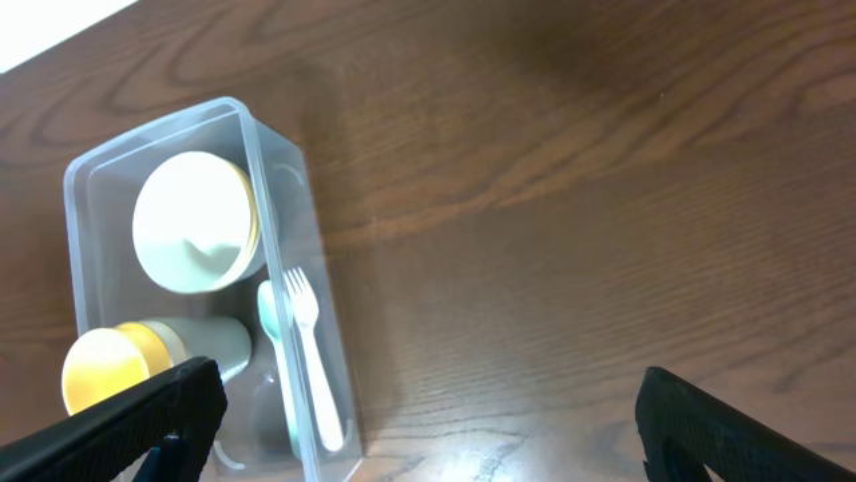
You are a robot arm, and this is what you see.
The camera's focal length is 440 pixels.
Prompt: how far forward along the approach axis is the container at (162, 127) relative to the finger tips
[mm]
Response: roughly 269 millimeters

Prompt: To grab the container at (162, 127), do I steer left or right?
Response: left

